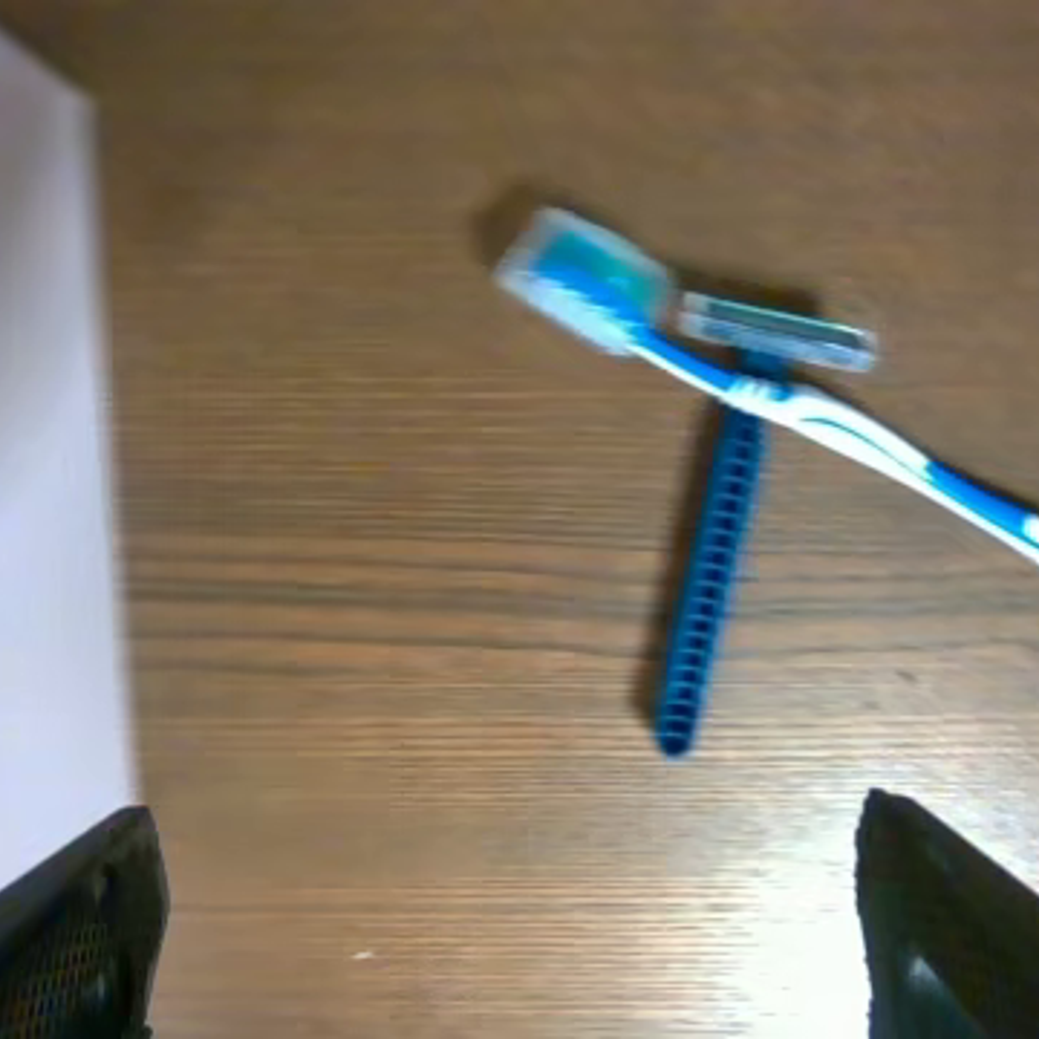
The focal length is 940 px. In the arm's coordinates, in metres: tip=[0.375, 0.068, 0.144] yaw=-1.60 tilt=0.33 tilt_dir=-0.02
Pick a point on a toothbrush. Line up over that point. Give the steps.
Toothbrush: pixel (561, 287)
Spot straight below the gripper: (479, 591)
Error right in the picture ≈ 0.019 m
Error up in the picture ≈ 0.077 m
Picture right, in the arm's axes = (cos(yaw), sin(yaw)) = (cos(-1.60), sin(-1.60)) = (-0.029, -1.000)
Picture up, in the arm's axes = (-sin(yaw), cos(yaw)) = (1.000, -0.029)
Move = error right × picture right + error up × picture up = 0.019 × (-0.029, -1.000) + 0.077 × (1.000, -0.029) = (0.076, -0.021) m
Goal = tip + move = (0.375, 0.068) + (0.076, -0.021) = (0.451, 0.047) m
Distance to move = √(0.076² + (-0.021)²) = 0.079 m
Already lined up (within 0.02 m)? 0.079 ≥ 0.02, so no
